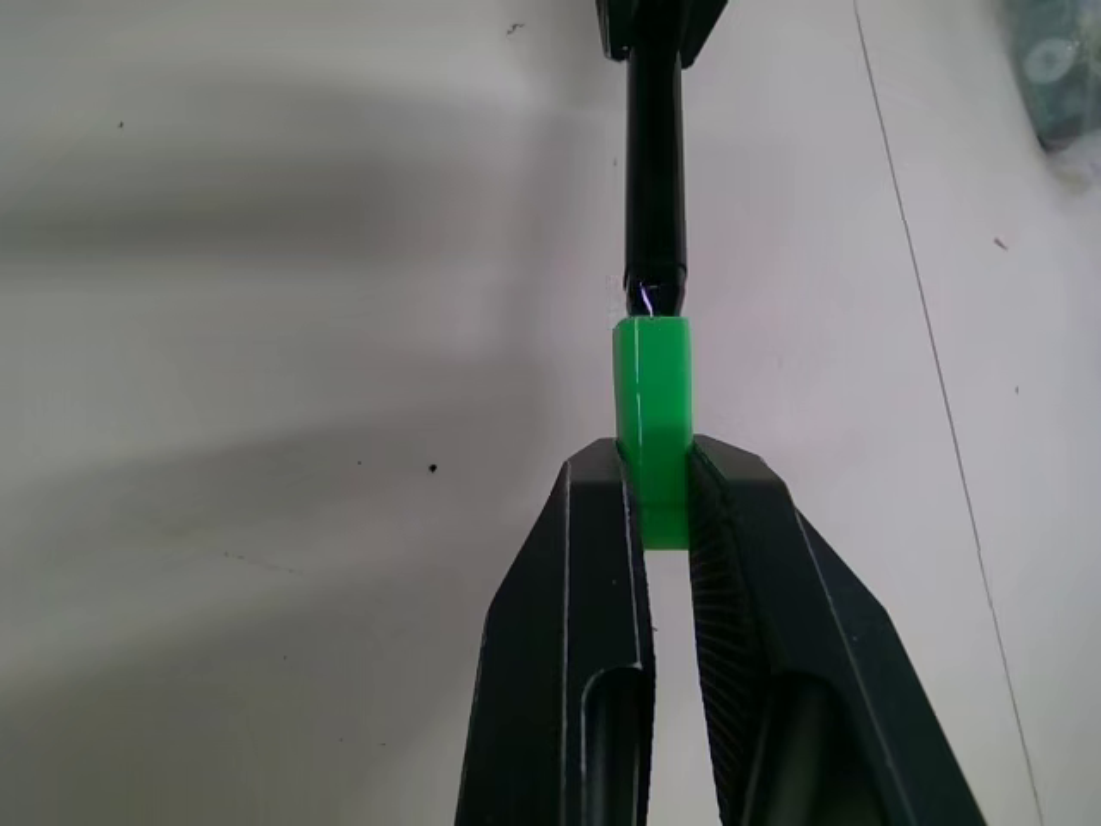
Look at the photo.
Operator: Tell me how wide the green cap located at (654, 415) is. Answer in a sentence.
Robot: The real width of the green cap located at (654, 415) is roughly 1.1 centimetres.
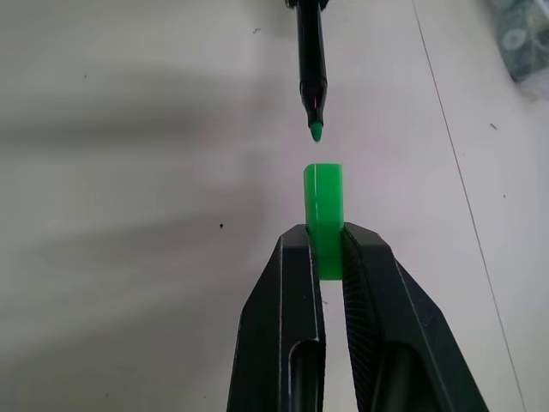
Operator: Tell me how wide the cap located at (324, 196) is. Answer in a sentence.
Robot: The real width of the cap located at (324, 196) is roughly 1.0 centimetres.
